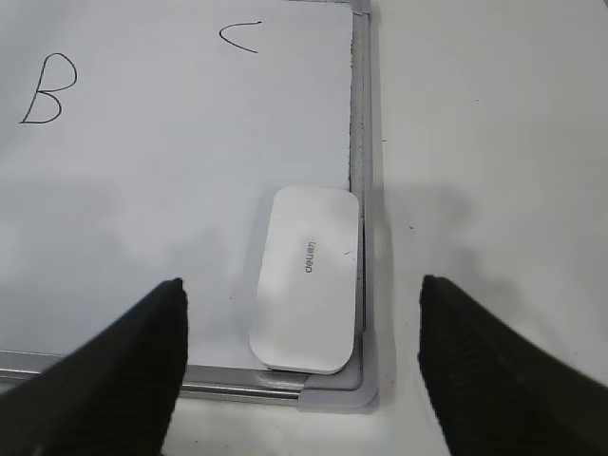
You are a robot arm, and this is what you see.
Q1. distance from camera to the spot at pixel (409, 193)?
A1. 0.384 metres

Q2. For the log: distance between the spot at pixel (336, 314) and the spot at pixel (41, 117)?
A2. 0.325 metres

Q3. How far away does the spot at pixel (194, 81) sit from the point where this was shot?
A3. 0.450 metres

Q4. What's the distance to the spot at pixel (438, 155) from the camera position?
A4. 0.408 metres

Q5. Estimate depth: the spot at pixel (475, 61).
A5. 0.479 metres

